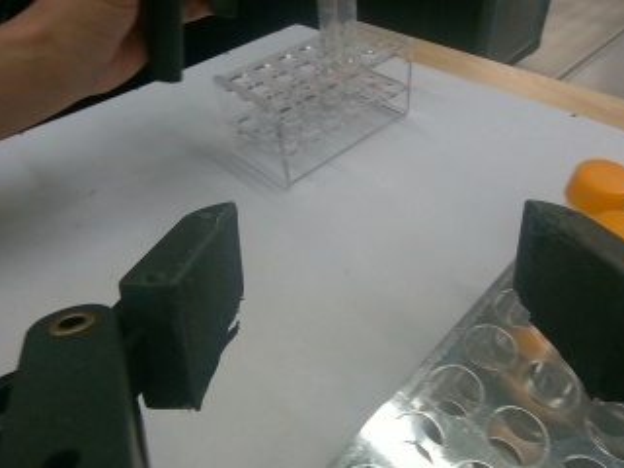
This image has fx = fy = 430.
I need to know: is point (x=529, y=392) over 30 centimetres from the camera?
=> No.
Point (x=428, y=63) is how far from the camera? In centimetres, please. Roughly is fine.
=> 53 centimetres.
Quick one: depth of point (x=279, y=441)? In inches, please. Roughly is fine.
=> 8 inches.
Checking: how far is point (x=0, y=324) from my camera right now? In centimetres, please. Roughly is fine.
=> 28 centimetres.
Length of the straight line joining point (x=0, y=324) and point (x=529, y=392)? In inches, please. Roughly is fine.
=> 12 inches.
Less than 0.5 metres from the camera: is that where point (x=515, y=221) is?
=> Yes.
